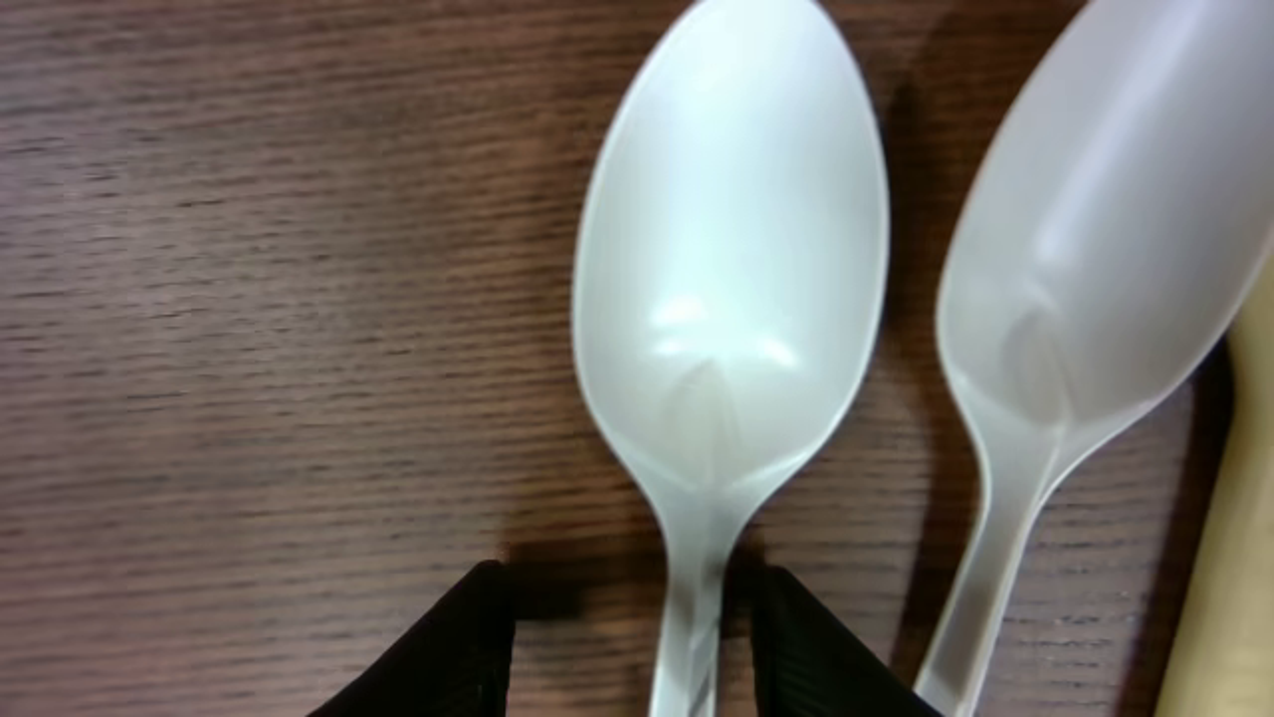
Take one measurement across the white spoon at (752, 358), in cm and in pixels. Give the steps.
Actual size: about 3.6 cm
Endpoints: (576, 358), (866, 358)
Size in pixels = 866 - 576 = 290 px
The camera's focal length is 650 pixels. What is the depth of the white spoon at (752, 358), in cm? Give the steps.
Depth = focal length * actual size / size in pixels = 650 * 3.6 / 290 = 8.1 cm
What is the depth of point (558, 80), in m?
0.086
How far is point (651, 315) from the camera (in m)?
0.079
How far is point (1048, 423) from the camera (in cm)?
8.2
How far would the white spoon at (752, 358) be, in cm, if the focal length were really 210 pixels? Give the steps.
Depth = focal length * actual size / size in pixels = 210 * 3.6 / 290 = 2.6 cm
